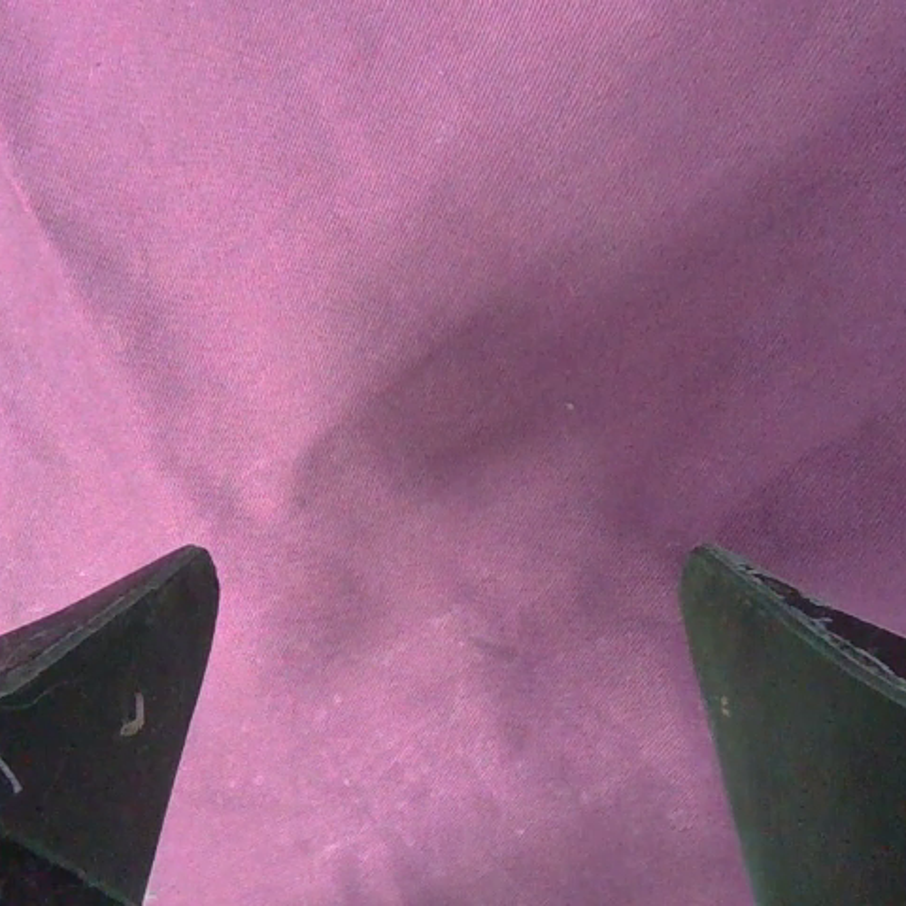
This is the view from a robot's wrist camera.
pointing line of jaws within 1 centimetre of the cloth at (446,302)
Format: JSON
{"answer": false}

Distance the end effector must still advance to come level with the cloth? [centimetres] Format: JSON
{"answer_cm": 4.1}

